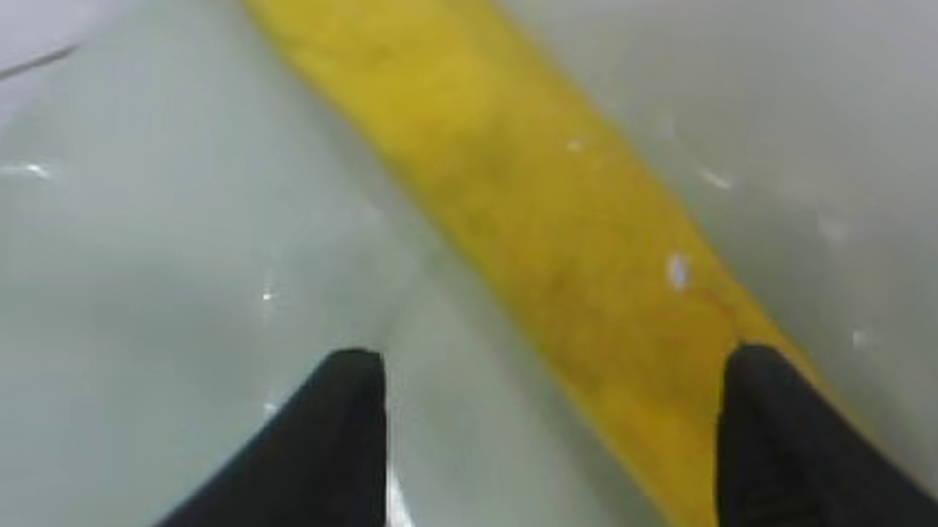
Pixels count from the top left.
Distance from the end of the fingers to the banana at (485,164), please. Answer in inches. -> 3.3
